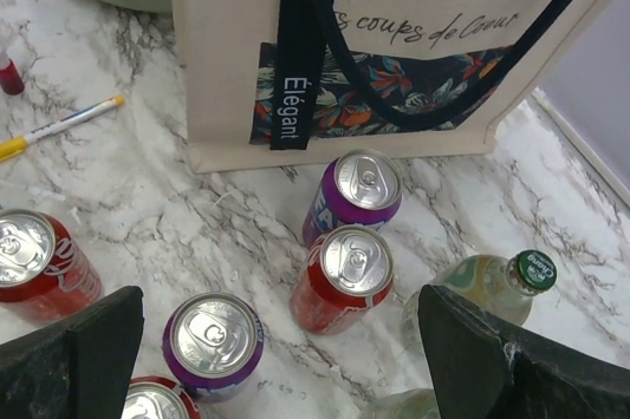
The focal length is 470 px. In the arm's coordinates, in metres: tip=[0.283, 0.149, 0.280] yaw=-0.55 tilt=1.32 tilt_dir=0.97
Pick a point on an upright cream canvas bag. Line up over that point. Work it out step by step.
Upright cream canvas bag: at (229, 46)
Where the gripper would land: (246, 371)
Error right in the picture ≈ -0.023 m
Error up in the picture ≈ 0.223 m
Picture right, in the arm's axes = (cos(yaw), sin(yaw)) = (cos(-0.55), sin(-0.55)) = (0.853, -0.523)
Picture up, in the arm's axes = (-sin(yaw), cos(yaw)) = (0.523, 0.853)
Move = error right × picture right + error up × picture up = -0.023 × (0.853, -0.523) + 0.223 × (0.523, 0.853) = (0.097, 0.202) m
Target = tip + move = (0.283, 0.149) + (0.097, 0.202) = (0.380, 0.351) m
Length of the move = √(0.097² + 0.202²) = 0.224 m
Lined up before the move (within 0.02 m)? 0.224 ≥ 0.02, so no
